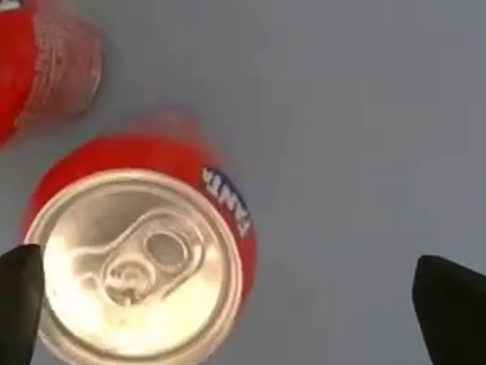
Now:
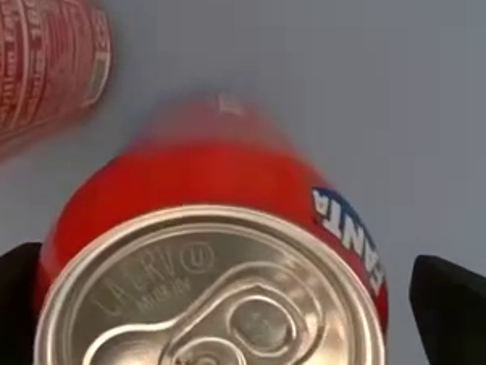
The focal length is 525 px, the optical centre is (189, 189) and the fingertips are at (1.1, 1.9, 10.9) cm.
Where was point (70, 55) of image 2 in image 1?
[75, 70]
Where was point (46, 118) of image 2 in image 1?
[59, 112]
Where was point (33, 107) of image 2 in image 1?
[50, 104]
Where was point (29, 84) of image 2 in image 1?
[51, 88]
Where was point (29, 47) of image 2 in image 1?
[55, 63]
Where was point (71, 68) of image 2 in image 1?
[75, 79]
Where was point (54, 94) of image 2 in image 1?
[63, 97]
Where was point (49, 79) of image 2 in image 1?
[61, 86]
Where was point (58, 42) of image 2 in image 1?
[70, 61]
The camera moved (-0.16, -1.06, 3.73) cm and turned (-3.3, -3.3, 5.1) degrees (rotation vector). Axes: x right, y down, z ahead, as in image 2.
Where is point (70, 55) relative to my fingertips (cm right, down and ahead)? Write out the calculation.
In image 1: (75, 70)
Lens distortion: small
Corrected for the turn = (75, 70) rotated by (3.3, 3.3, -5.1) degrees = (93, 49)
Disparity in x = 93 - 70 = 23 px
Pixels from centre = 93 - 189 = -96 px
Depth = (focal length * move right - pixels from centre * move ahead) / disparity = (525 * (-0.16) - (-96) * 3.73) / 23 = (-84 - (-358.08)) / 23 = 274.08 / 23 = 11.9 cm
Right of the camera = (x - centre x) * depth / focal length = (70 - 189) * 11.9 / 525 = -2.7 cm
Down from the camera = (y - centre y) * depth / focal length = (55 - 189) * 11.9 / 525 = -3.0 cm
Offset = (right, down, depth) - fingertips = (-2.7, -3.0, 11.9) - (1.1, 1.9, 10.9) = (-3.8, -4.9, 1.0) cm
Would the fingertips close on that exact spot? no
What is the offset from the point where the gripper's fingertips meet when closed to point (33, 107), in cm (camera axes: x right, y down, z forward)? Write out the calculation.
In image 1: (50, 104)
Lens distortion: small
Corrected for the turn = (50, 104) rotated by (3.3, 3.3, -5.1) degrees = (72, 85)
Disparity in x = 72 - 33 = 39 px
Pixels from centre = 72 - 189 = -117 px
Depth = (focal length * move right - pixels from centre * move ahead) / disparity = (525 * (-0.16) - (-117) * 3.73) / 39 = (-84 - (-436.41)) / 39 = 352.41 / 39 = 9.0 cm
Right of the camera = (x - centre x) * depth / focal length = (33 - 189) * 9.0 / 525 = -2.7 cm
Down from the camera = (y - centre y) * depth / focal length = (107 - 189) * 9.0 / 525 = -1.4 cm
Offset = (right, down, depth) - fingertips = (-2.7, -1.4, 9.0) - (1.1, 1.9, 10.9) = (-3.8, -3.3, -1.9) cm
Would the fingertips close on that exact spot? no
